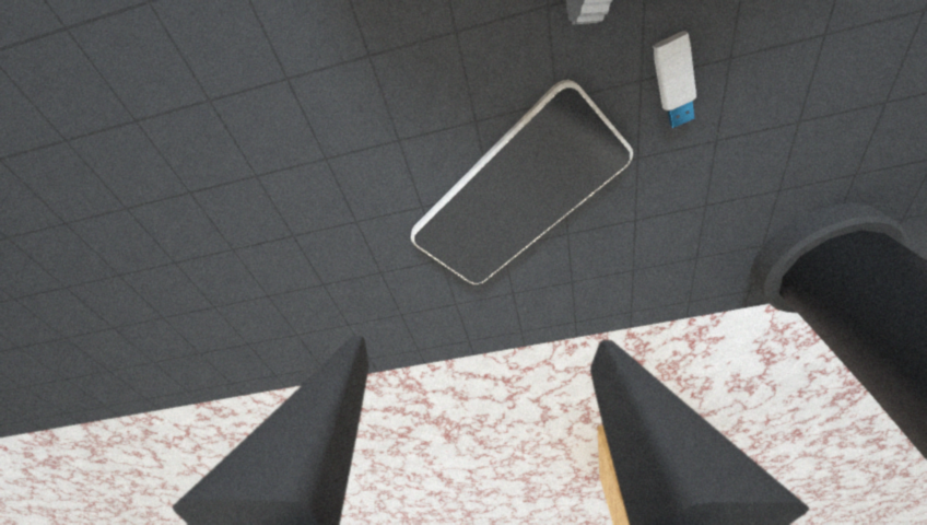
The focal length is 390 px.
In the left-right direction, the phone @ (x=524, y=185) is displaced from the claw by 33 millimeters right.
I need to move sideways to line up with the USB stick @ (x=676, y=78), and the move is 108 millimeters right.
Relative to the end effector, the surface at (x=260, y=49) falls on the left.
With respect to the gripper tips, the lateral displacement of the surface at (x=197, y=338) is 231 millimeters left.
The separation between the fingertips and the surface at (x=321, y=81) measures 174 millimeters.
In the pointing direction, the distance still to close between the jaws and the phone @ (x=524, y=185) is 141 millimeters.
